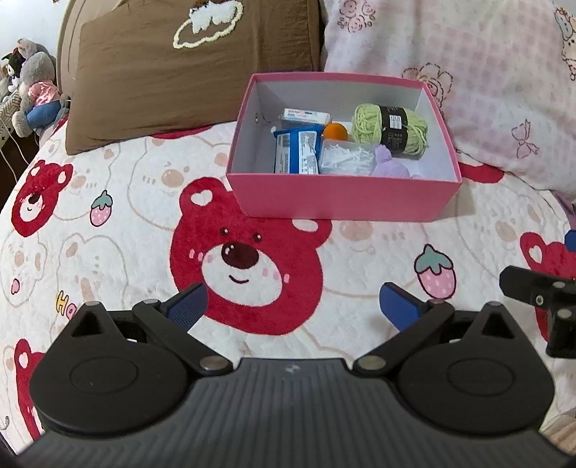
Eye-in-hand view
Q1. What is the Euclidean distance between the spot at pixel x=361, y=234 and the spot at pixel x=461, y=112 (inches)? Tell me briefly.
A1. Around 11.2 in.

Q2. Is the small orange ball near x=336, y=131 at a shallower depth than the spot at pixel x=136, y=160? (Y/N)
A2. Y

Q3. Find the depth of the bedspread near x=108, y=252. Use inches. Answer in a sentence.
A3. I'd say 14.6 in.

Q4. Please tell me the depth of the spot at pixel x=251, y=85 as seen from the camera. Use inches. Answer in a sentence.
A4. The camera is 14.8 in from the spot at pixel x=251, y=85.

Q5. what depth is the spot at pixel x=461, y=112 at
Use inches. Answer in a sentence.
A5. It's 14.4 in away.

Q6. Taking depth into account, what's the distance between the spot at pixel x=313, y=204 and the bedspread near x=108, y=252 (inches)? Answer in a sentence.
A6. I get 13.3 in.

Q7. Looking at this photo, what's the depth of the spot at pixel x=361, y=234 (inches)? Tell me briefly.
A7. Roughly 14.7 in.

